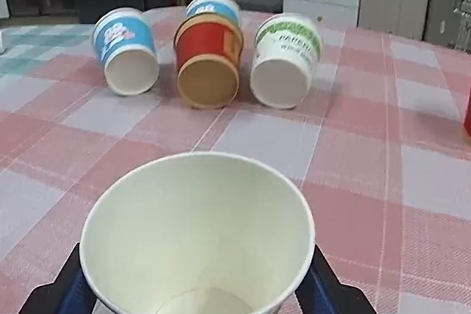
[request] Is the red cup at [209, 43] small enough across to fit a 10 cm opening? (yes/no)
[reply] Yes
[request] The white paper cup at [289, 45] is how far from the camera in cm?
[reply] ~32.3 cm
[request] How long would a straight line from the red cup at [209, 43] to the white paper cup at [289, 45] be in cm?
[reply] ~7.4 cm
